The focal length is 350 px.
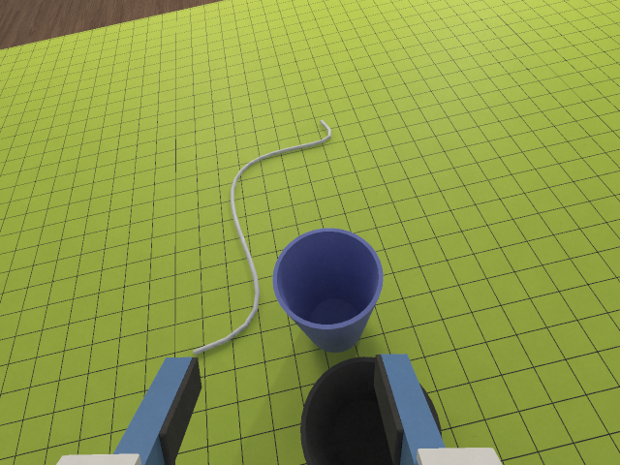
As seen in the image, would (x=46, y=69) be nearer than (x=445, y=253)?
No

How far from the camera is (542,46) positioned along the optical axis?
51.8 cm

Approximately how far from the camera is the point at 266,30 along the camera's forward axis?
623 mm

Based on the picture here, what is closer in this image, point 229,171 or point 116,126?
point 229,171

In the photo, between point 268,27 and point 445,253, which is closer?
point 445,253

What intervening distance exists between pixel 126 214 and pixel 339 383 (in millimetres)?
333

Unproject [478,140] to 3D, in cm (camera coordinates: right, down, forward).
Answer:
(20.6, -11.2, 43.5)

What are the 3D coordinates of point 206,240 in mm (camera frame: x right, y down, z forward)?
(-116, 9, 400)

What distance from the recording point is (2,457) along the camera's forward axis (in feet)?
0.996

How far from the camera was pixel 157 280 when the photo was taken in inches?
14.94

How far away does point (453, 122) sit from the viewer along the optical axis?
0.456 meters

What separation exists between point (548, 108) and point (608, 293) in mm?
252

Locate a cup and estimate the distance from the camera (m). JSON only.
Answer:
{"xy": [347, 418], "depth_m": 0.288}

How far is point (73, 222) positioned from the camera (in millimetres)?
436

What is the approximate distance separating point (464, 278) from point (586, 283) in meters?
0.108

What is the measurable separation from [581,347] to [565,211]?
5.62 inches

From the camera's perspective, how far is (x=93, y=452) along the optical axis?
29.8 centimetres

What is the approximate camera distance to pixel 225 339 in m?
0.332
